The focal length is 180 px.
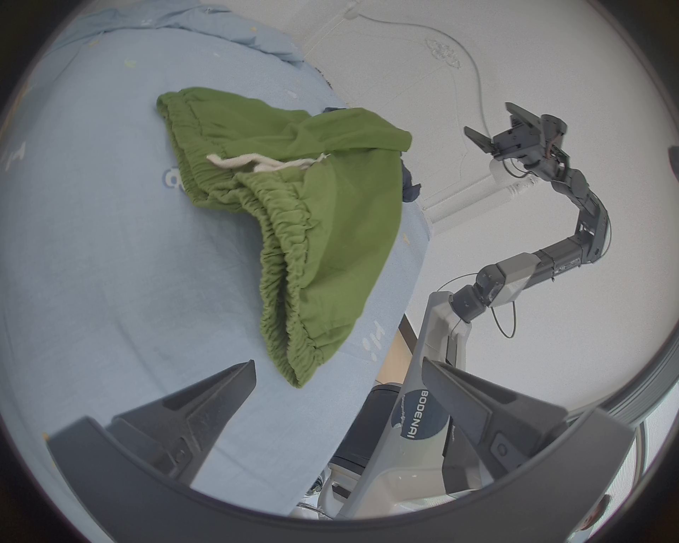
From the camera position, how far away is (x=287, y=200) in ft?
0.323

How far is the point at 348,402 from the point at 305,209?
0.564 ft

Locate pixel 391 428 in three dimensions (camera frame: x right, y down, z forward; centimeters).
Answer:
(6.6, 19.9, 18.4)

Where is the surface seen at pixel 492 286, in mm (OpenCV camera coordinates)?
(335, 33, 331)

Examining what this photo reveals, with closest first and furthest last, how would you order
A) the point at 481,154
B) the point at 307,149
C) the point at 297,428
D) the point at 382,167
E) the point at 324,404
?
the point at 297,428, the point at 324,404, the point at 307,149, the point at 382,167, the point at 481,154

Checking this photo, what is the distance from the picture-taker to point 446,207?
74.5cm

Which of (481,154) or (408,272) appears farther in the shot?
(481,154)

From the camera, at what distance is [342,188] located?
274 mm

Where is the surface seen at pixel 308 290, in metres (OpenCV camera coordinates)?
(-0.023, 0.013, 0.134)

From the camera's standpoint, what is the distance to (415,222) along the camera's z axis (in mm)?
620

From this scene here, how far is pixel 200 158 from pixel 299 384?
0.181 metres

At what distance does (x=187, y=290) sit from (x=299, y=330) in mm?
79

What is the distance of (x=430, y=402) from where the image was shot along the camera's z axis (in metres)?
0.200

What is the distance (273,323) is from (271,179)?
0.088 metres

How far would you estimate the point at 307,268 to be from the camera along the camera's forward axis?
0.390 ft

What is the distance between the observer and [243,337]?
0.378ft

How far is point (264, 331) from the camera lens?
0.107 meters

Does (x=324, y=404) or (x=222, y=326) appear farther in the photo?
(x=324, y=404)

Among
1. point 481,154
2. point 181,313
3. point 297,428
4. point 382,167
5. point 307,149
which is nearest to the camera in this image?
point 181,313

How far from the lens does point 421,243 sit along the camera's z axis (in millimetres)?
575

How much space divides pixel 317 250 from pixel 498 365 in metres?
1.209

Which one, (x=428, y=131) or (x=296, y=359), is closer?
(x=296, y=359)

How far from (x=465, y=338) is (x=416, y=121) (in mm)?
889
